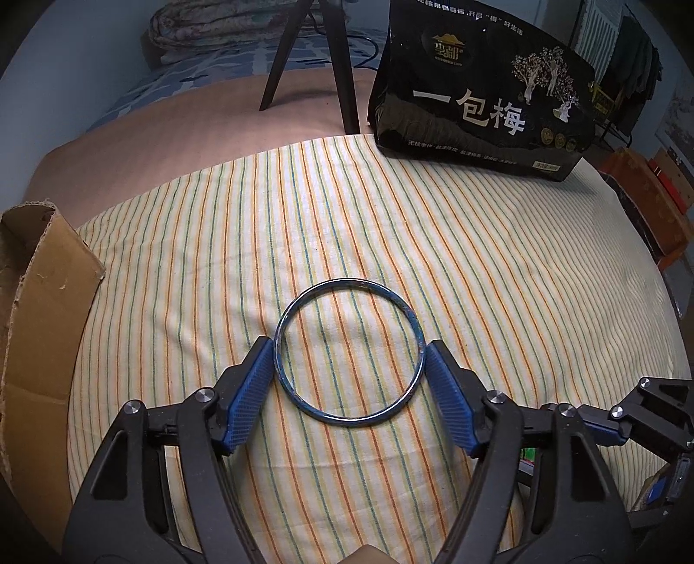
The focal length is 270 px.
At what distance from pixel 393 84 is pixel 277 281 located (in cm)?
15.5

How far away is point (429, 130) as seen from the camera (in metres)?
0.182

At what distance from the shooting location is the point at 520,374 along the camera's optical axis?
0.115m

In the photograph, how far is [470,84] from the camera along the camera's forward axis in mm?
153

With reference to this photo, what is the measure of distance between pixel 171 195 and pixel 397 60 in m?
0.195

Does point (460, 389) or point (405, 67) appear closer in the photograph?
point (460, 389)

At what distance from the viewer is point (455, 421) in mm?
75

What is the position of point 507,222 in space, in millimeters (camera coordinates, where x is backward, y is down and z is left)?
(-172, -38, -119)

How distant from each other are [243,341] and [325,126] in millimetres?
211

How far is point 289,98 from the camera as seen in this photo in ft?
0.894

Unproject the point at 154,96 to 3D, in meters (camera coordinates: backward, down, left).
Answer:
(-0.343, -0.358, 0.394)

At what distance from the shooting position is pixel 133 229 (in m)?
0.148

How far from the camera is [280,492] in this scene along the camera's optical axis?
8.2 cm

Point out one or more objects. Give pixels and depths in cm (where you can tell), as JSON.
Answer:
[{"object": "large black snack bag", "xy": [477, 95], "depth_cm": 15.8}, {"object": "striped cloth", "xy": [390, 216], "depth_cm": 16.5}, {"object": "cardboard box", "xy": [39, 303]}, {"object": "thin blue-grey metal bangle", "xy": [347, 282]}]

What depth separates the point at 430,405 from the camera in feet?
0.350

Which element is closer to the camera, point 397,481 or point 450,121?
point 397,481

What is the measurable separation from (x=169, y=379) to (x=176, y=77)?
2.351 ft

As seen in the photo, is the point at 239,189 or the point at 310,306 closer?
the point at 310,306
